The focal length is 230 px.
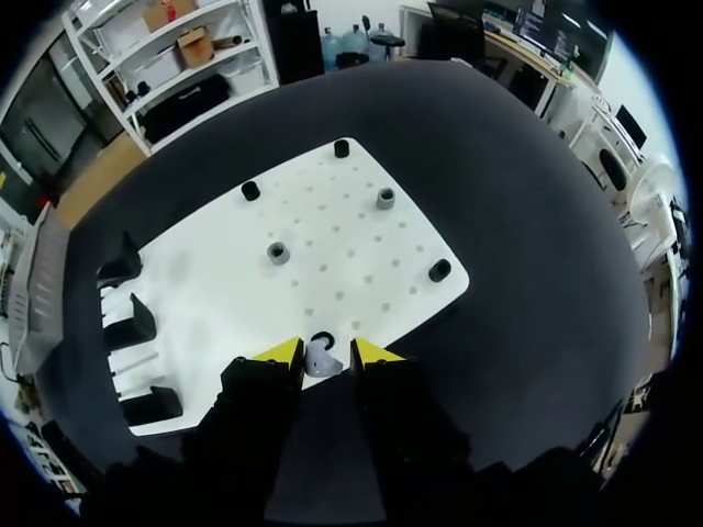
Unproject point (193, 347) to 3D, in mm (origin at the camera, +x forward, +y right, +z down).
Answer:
(126, -96, 61)

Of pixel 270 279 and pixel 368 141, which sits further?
pixel 368 141

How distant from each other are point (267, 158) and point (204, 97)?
177.9 centimetres

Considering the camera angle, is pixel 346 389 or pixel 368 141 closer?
pixel 346 389

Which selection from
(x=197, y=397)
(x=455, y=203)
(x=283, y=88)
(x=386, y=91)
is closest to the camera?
(x=197, y=397)

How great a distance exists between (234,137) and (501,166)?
0.938 ft

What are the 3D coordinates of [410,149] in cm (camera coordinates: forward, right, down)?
(18.9, 6.7, -9.7)

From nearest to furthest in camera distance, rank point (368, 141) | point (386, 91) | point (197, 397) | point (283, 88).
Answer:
point (197, 397)
point (368, 141)
point (386, 91)
point (283, 88)

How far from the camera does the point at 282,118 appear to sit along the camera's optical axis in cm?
22.2

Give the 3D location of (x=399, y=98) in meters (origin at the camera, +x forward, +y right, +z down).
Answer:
(0.228, 0.076, -0.193)

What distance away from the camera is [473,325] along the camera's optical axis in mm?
127

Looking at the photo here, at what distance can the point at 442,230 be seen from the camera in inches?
6.11

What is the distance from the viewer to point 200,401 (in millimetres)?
112

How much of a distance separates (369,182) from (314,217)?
50 millimetres

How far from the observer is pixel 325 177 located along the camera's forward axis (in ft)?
0.565

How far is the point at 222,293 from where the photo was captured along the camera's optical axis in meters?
0.140

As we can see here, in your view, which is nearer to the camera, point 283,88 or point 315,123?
point 315,123

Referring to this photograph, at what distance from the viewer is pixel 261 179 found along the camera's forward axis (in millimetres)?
176

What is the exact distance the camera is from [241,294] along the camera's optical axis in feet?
0.458

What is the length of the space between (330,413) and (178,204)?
219 mm

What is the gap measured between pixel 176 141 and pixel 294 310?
0.968 ft

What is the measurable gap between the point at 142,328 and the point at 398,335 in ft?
0.541

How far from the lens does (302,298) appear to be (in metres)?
0.137
